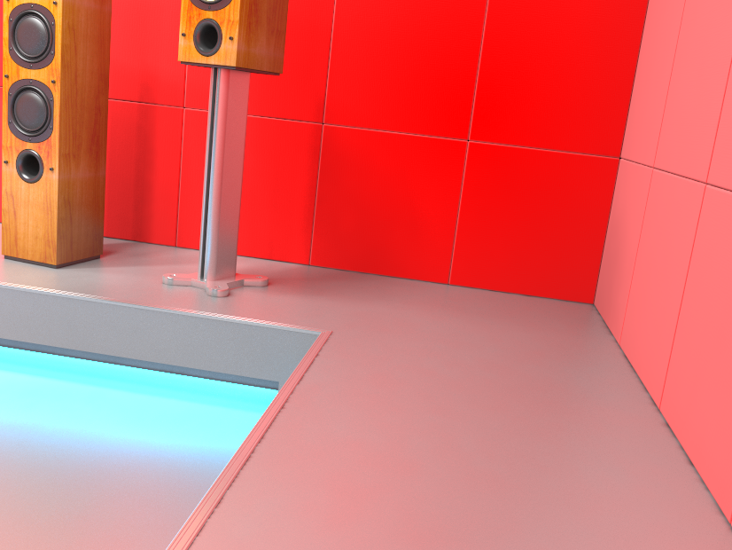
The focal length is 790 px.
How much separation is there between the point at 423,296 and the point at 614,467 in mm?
1187

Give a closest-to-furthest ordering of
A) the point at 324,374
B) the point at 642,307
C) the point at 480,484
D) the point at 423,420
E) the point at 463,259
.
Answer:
the point at 480,484, the point at 423,420, the point at 324,374, the point at 642,307, the point at 463,259

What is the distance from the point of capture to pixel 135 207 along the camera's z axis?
286 cm

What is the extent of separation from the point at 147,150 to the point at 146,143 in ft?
0.08

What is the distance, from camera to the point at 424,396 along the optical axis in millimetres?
1660

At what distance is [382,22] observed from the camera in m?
2.62

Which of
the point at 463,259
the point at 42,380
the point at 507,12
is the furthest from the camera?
the point at 463,259

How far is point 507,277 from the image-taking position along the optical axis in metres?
2.72

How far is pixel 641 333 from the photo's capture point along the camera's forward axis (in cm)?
199

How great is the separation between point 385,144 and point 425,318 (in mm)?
709

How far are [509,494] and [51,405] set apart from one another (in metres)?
1.27

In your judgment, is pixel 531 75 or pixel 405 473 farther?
pixel 531 75

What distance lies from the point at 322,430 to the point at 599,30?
174 cm

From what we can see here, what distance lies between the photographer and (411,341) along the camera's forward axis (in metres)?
2.04

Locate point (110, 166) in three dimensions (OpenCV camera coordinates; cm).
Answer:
(-93, -39, 284)

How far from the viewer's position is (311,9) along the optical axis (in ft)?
8.65

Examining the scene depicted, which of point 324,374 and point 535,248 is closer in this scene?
point 324,374

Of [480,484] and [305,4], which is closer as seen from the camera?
[480,484]

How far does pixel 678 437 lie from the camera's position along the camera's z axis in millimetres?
1569

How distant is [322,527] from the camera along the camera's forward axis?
3.63 ft

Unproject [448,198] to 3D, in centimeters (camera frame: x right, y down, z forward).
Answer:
(28, -26, 270)

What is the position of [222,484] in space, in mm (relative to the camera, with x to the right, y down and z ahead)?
(-217, 318, 1185)

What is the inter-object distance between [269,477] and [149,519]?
0.44m
